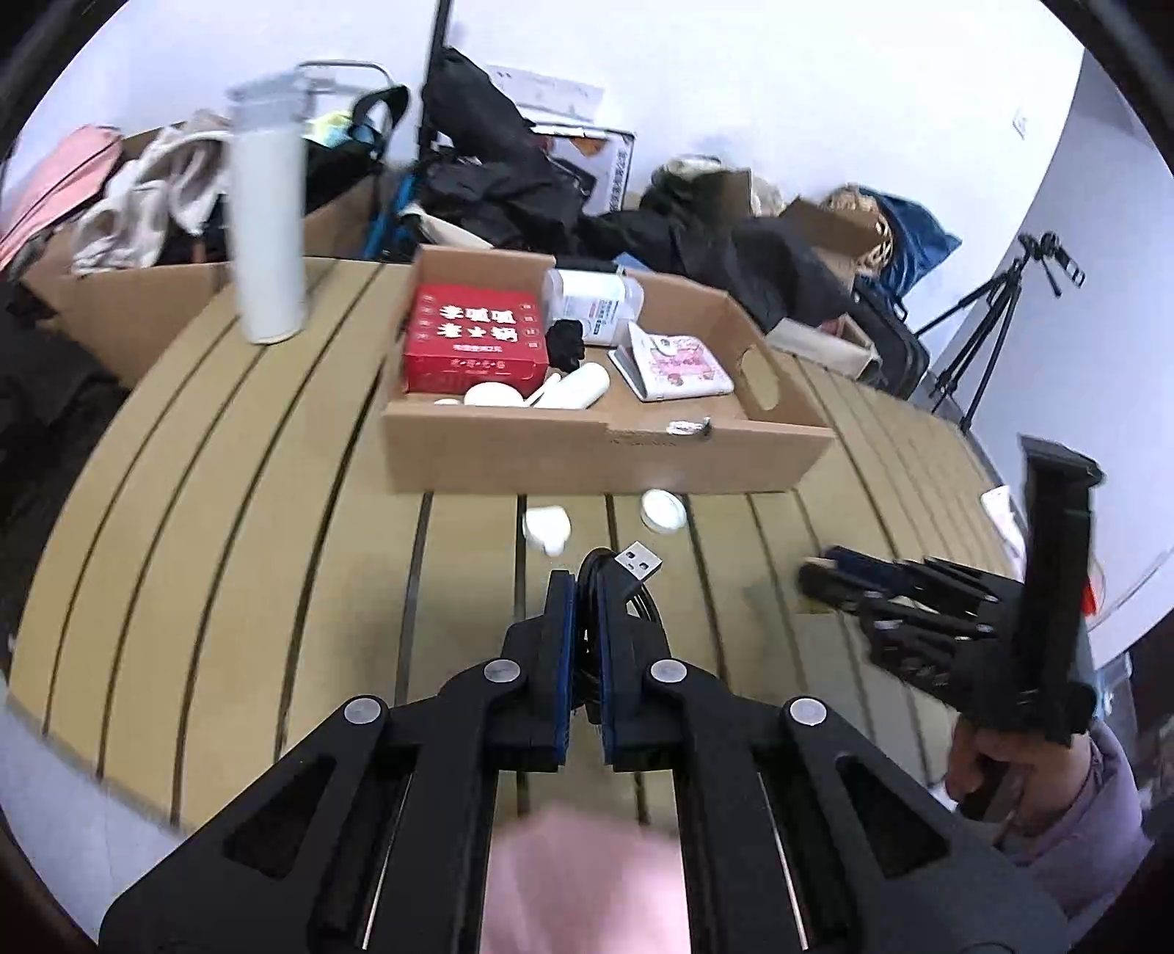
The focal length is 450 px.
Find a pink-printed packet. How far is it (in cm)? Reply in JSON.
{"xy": [679, 364], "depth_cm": 40.4}
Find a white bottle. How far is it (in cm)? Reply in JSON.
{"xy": [591, 305], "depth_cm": 36.8}
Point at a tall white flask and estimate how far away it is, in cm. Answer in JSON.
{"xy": [266, 221], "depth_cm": 23.5}
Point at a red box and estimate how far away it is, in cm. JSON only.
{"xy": [475, 338], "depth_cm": 31.9}
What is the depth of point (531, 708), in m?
0.069
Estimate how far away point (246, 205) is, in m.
0.216
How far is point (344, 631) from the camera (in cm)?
19.8
